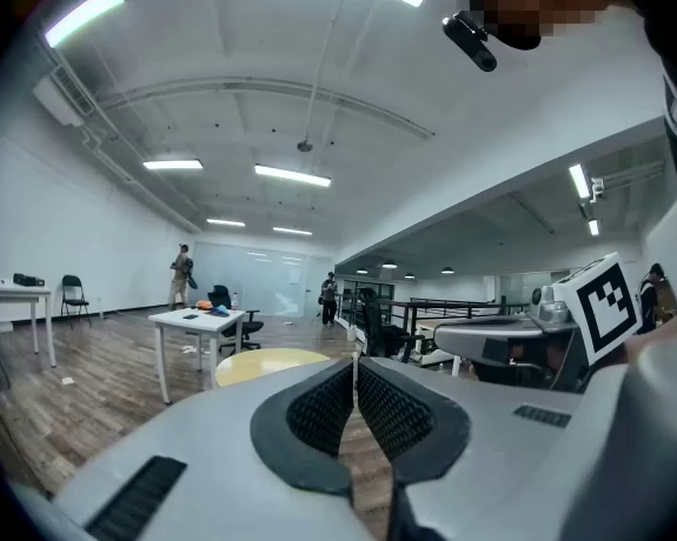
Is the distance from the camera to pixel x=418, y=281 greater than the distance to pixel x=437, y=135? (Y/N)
Y
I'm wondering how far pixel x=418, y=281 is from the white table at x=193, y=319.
About 7.14 metres
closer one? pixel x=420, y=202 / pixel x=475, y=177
Pixel x=475, y=177
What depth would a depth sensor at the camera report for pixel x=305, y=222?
About 6.54 metres
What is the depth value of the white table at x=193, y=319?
About 1.26 metres
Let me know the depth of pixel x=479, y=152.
About 1.34 metres
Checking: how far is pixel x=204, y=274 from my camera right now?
About 5.52 metres
